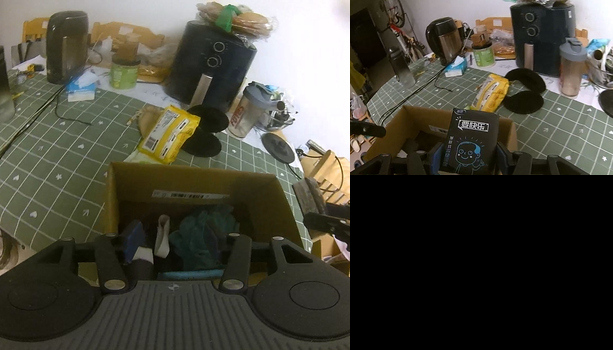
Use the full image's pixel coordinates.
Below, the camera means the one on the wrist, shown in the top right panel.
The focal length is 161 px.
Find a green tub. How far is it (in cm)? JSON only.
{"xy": [484, 55], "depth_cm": 70.3}
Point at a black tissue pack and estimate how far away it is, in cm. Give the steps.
Position in the image: (471, 142)
Endpoints: (446, 138), (495, 147)
Apparent size = sqrt((495 - 446)^2 + (147 - 138)^2) = 50 px
True size: about 4.2 cm
Distance = focal length * true size / apparent size = 161 * 4.2 / 50 = 13.5 cm
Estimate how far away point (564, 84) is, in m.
0.45
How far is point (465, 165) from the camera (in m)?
0.12
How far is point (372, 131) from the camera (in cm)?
19.9
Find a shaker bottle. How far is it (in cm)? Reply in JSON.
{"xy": [572, 70], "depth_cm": 39.5}
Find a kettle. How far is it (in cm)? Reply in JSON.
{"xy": [446, 40], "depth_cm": 78.5}
